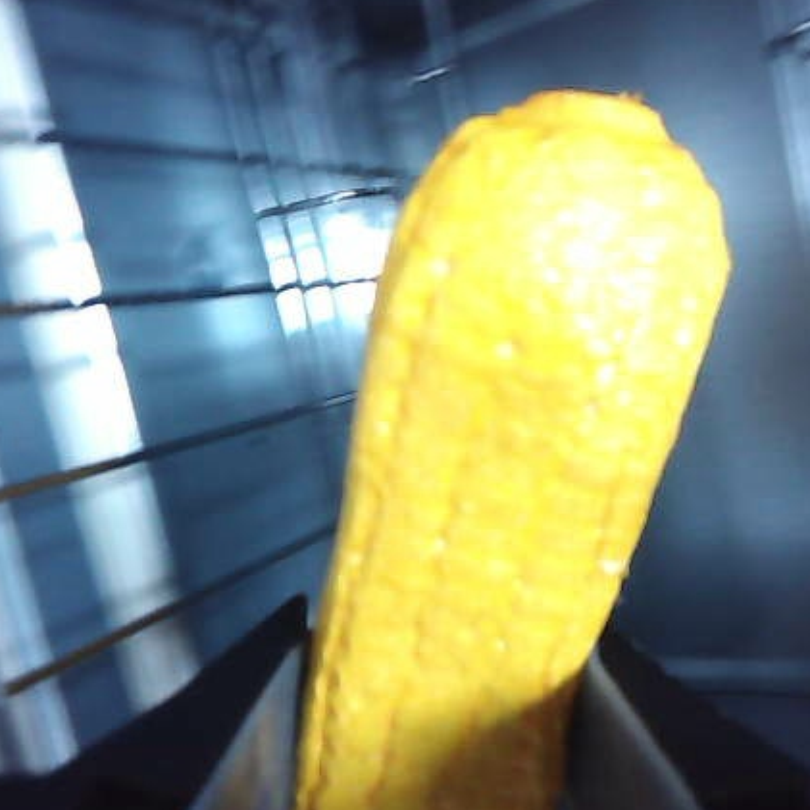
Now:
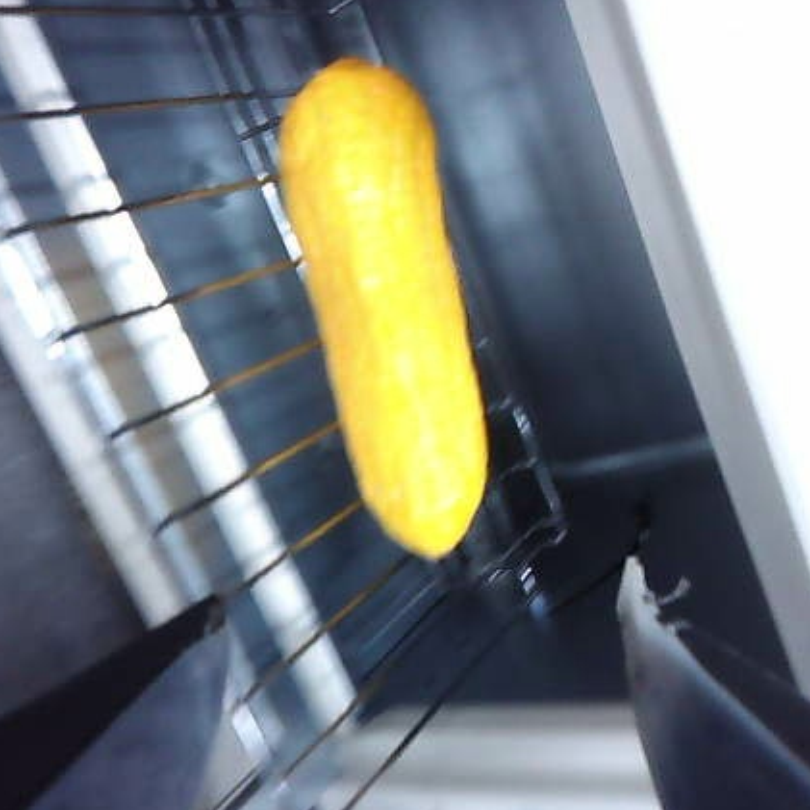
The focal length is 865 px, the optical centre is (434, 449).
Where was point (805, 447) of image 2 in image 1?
out of view
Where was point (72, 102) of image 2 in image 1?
[47, 125]
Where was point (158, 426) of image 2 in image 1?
[81, 603]
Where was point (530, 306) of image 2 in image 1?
hidden
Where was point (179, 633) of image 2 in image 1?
on the gripper
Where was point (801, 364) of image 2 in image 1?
out of view
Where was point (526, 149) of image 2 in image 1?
hidden
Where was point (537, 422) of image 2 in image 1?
hidden
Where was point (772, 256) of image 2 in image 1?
out of view
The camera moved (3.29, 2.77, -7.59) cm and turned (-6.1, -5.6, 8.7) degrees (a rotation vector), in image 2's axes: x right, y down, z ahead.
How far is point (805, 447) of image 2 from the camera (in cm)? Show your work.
In image 1: out of view, so can't triangulate
Depth by eye: about 16.8 cm
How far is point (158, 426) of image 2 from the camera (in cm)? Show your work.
In image 1: (81, 603)
Lens distortion: small
Without the rotation = (81, 603) rotated by (6.1, 5.6, -8.7) degrees = (199, 549)
Parallax in y = 549 - 426 = 123 px
Pixels from centre = 549 - 449 = 100 px
Depth = (focal length * move down - pixels from centre * move ahead) / parallax = (865 * 2.77 - 100 * (-7.59)) / 123 = (2396.05 - (-759)) / 123 = 3155.05 / 123 = 25.7 cm
